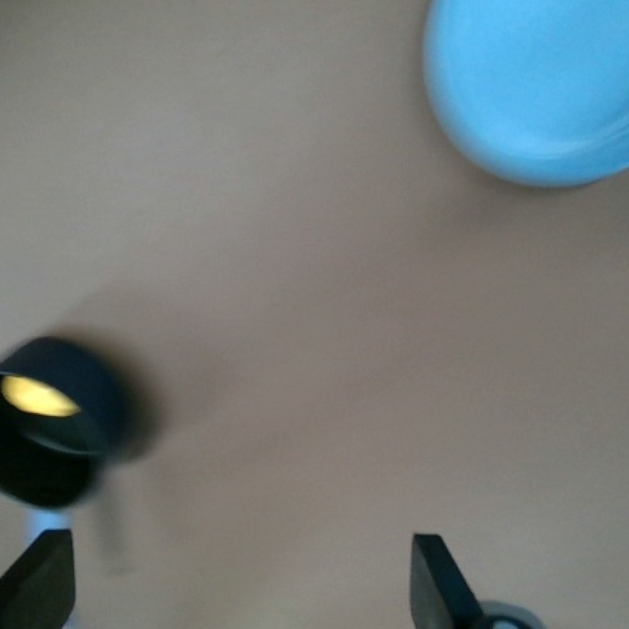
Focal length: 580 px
TCP correction for the light-blue plate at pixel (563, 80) = 8.4 inches to the right, then 8.4 inches up
camera range to the light-blue plate = 16.0 inches
